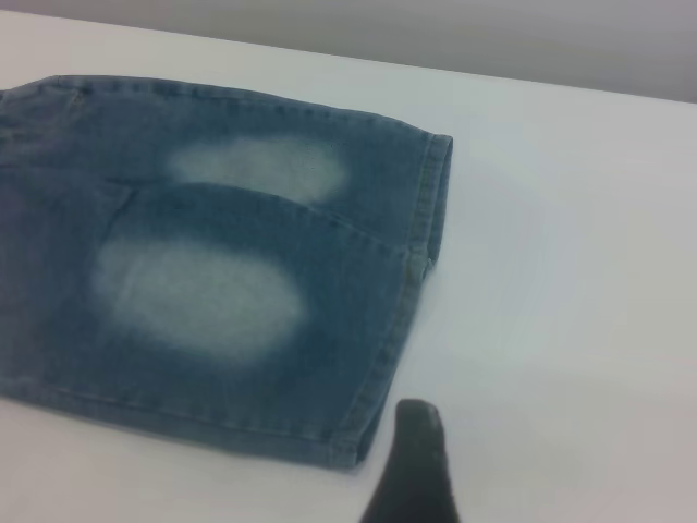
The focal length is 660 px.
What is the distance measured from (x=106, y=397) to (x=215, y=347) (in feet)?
0.26

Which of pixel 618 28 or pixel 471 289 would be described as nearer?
pixel 471 289

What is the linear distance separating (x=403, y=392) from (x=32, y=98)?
19.03 inches

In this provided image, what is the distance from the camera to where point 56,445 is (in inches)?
17.40

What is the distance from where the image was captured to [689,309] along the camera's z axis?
53.6 cm

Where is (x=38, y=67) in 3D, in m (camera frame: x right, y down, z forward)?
(-0.343, -0.227, 0.754)

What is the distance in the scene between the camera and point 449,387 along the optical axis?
0.49m

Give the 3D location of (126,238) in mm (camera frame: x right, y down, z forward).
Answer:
(-173, -24, 534)

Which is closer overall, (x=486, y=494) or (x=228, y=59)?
(x=486, y=494)

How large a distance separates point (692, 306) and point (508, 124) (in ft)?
0.85

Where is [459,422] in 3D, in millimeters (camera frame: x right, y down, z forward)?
(82, 110, 471)

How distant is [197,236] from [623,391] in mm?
345

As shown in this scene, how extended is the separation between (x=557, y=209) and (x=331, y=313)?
24.6 cm

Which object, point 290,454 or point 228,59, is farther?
point 228,59

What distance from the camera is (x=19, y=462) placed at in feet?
1.42

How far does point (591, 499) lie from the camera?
43.8cm

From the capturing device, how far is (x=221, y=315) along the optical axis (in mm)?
495

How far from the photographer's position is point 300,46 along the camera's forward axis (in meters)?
0.84

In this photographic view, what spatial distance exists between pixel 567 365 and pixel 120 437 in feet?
1.07

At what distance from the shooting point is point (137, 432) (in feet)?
1.48

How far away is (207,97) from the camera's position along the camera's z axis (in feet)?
2.21
